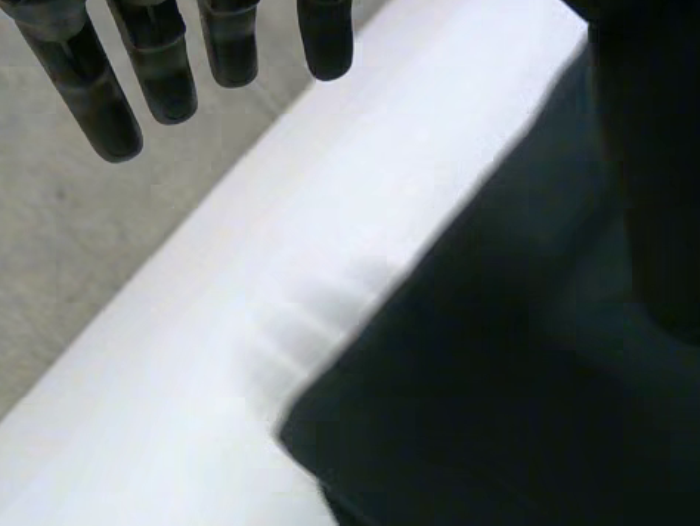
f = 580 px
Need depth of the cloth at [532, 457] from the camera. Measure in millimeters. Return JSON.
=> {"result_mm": 172}
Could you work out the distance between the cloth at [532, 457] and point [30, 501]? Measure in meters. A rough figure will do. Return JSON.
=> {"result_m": 0.35}
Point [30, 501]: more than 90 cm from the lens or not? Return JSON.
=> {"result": false}
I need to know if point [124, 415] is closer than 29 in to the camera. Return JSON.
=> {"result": true}
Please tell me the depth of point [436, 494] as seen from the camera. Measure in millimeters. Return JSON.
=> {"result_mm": 184}
